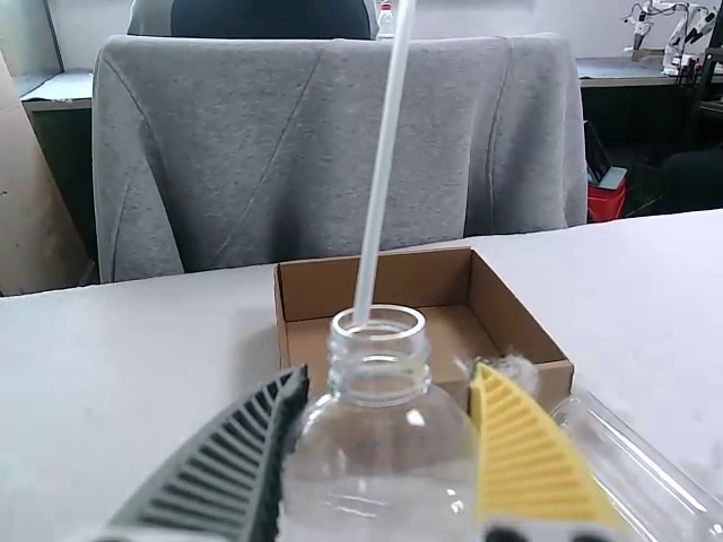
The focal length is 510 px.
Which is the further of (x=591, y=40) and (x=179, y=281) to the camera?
(x=591, y=40)

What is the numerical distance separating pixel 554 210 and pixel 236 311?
369 millimetres

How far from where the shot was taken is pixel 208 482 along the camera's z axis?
8.4cm

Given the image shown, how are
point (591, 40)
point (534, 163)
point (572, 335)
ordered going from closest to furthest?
1. point (572, 335)
2. point (534, 163)
3. point (591, 40)

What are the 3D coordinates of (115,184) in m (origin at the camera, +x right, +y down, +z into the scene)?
(-0.224, -0.079, 0.462)

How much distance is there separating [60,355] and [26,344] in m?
0.041

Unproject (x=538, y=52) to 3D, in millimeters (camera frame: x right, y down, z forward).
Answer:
(177, -223, 519)

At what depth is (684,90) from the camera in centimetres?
183.2

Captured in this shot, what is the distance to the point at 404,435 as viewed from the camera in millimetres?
102

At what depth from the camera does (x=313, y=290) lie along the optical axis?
1.351 ft

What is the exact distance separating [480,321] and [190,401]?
0.760 ft

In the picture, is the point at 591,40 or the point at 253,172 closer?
the point at 253,172

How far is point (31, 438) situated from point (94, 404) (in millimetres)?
39

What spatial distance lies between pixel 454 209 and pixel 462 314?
143 millimetres

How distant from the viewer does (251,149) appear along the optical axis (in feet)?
1.576

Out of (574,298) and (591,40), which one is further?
(591,40)

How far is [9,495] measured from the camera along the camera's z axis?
27.4 cm

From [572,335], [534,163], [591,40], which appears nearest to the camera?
[572,335]

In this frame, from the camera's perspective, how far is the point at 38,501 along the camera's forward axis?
10.59 inches

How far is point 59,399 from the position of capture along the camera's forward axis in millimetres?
344

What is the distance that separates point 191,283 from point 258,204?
10.0cm

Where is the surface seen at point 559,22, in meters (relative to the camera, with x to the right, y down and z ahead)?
(0.846, -1.080, 2.207)

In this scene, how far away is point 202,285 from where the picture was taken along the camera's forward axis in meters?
0.474
